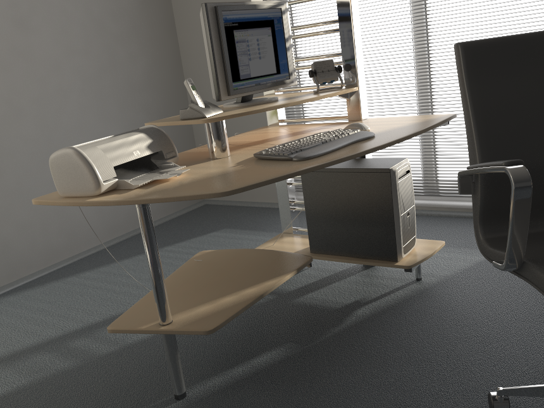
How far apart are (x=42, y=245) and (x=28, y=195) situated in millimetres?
318

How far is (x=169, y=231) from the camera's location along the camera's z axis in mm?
3882

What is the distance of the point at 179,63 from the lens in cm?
424

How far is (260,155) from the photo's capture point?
6.43ft

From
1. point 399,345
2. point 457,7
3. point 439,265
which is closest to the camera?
point 399,345

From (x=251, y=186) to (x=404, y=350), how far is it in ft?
2.90

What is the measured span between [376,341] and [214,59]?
125 centimetres

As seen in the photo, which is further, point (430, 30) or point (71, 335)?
point (430, 30)

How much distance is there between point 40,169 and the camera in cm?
333

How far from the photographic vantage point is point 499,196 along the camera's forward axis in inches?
61.7

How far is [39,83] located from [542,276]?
2.99 m

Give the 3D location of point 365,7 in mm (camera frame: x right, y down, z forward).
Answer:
(567, -1195, 3402)

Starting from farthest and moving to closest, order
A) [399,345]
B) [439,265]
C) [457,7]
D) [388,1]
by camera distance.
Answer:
1. [388,1]
2. [457,7]
3. [439,265]
4. [399,345]

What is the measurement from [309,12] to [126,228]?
1.93 meters

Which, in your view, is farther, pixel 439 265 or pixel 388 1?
pixel 388 1

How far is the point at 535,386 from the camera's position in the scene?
5.17 feet

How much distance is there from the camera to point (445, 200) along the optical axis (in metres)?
3.55

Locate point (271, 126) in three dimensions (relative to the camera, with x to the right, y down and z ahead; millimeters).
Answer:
(-2, -400, 2878)

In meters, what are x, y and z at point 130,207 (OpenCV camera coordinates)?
(-0.99, 0.02, 3.91)

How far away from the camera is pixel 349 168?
2462 millimetres

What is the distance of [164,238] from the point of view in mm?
3756

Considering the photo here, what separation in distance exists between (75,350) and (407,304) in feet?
4.63

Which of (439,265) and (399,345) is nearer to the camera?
(399,345)
